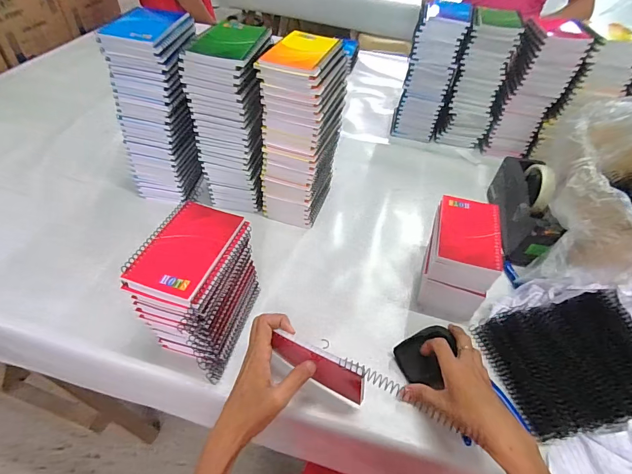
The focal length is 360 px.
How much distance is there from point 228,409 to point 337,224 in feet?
1.23

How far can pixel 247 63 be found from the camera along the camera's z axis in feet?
1.55

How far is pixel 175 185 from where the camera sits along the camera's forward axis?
0.64m

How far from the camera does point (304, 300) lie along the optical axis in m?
0.55

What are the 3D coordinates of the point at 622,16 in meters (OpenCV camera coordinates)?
(1.499, -1.077, 1.773)

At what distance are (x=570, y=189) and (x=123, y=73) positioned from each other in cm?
66.4

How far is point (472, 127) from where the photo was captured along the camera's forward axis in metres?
0.81

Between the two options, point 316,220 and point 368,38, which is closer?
point 316,220

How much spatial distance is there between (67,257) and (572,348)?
760 millimetres

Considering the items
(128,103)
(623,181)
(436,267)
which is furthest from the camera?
(623,181)

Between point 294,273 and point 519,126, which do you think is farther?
point 519,126

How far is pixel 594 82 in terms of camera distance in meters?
0.69

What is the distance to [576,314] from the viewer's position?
525 millimetres

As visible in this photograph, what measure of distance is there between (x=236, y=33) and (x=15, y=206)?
0.48 meters

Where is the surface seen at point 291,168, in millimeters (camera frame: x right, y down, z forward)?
(-40, -108, 575)

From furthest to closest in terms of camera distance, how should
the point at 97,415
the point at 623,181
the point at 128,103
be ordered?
the point at 97,415 → the point at 623,181 → the point at 128,103

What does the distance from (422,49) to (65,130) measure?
0.77 metres

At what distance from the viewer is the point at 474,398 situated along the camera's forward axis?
379mm

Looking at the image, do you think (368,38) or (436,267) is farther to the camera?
(368,38)

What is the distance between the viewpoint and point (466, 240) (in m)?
0.50

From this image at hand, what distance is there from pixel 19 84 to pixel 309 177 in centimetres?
86.8

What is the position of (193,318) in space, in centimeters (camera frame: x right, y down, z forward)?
(-13.0, 8.7, 38.4)

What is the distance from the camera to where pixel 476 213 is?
525mm
